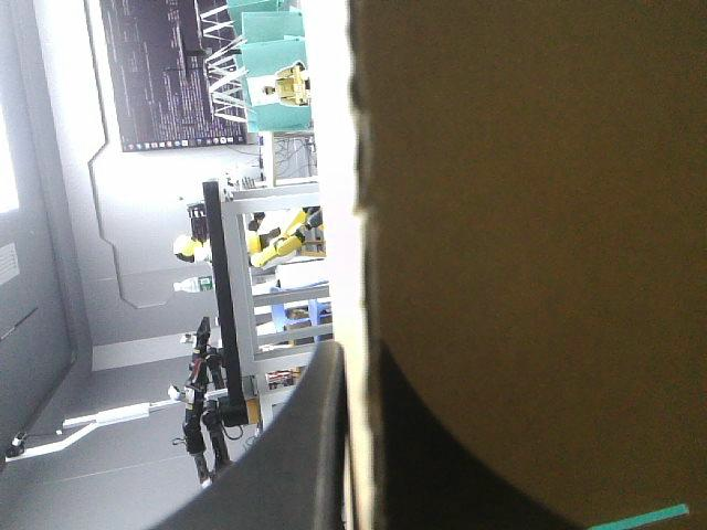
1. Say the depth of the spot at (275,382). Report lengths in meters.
2.386 m
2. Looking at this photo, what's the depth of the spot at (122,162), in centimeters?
531.5 cm
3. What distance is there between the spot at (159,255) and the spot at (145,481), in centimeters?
252.9 cm
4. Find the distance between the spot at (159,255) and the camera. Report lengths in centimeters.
560.6 cm
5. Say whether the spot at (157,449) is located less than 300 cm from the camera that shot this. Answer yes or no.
No
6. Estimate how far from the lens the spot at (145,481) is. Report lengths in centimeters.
359.8 cm
